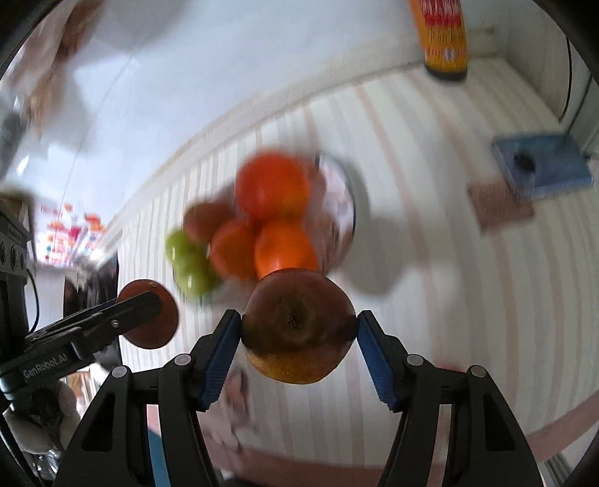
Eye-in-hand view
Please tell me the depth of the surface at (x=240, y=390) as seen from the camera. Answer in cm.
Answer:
About 25.4 cm from the camera.
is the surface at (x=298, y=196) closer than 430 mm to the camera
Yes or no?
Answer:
Yes
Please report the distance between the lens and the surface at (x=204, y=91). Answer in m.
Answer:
The surface at (x=204, y=91) sits about 0.248 m away.
